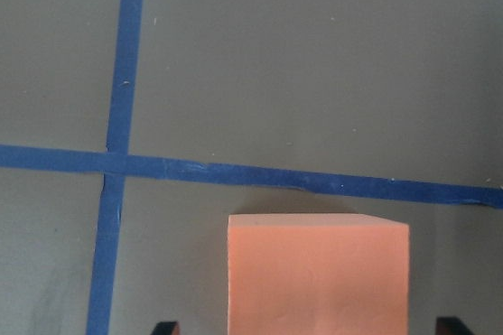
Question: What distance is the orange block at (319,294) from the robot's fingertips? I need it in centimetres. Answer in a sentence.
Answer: From the fingertips, the distance to the orange block at (319,294) comes to 3.2 cm.

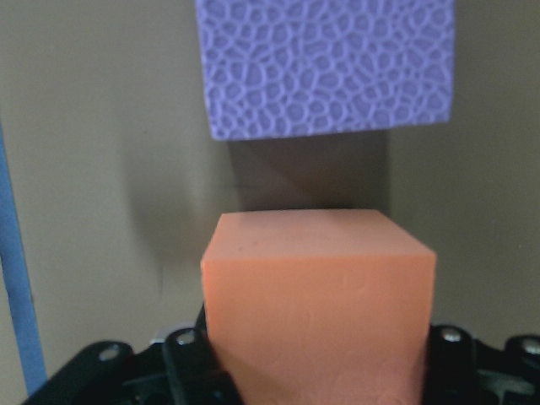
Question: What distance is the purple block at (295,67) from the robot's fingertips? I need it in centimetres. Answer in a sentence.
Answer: From the fingertips, the distance to the purple block at (295,67) comes to 9.8 cm.

